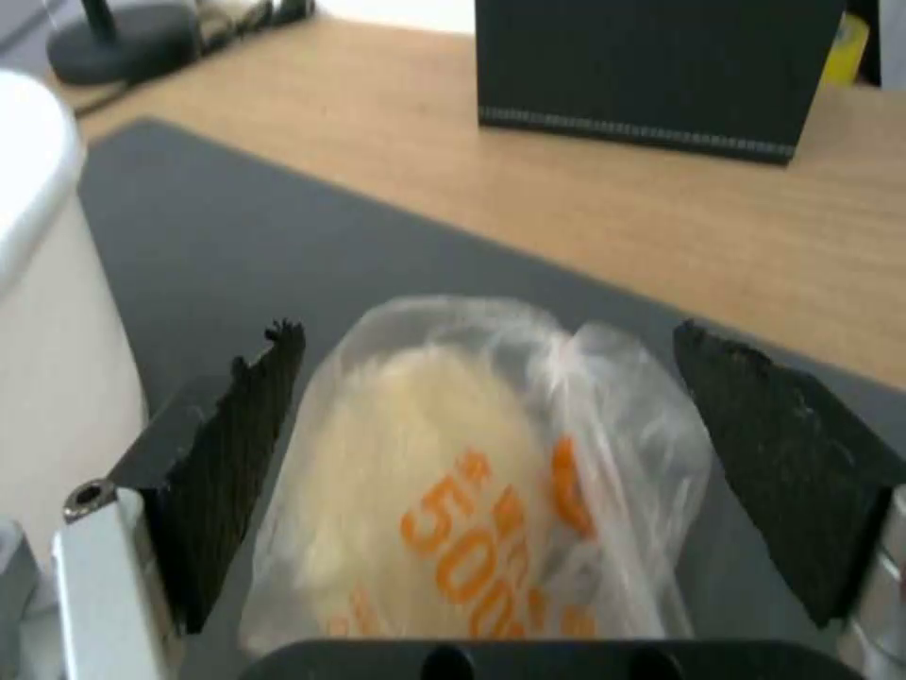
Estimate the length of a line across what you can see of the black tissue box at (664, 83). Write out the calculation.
Actual size ≈ 19.9 cm
Edge pixels: (477, 83), (819, 83)
Apparent size = 819 - 477 = 342 px
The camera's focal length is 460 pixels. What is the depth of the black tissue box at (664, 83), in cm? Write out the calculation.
Depth = focal length · actual size / apparent size = 460 · 19.9 / 342 = 26.8 cm
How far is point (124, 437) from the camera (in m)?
0.173
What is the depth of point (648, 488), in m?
0.160
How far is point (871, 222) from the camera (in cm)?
24.5
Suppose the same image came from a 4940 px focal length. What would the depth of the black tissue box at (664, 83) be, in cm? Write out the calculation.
Depth = focal length · actual size / apparent size = 4940 · 19.9 / 342 = 287.4 cm
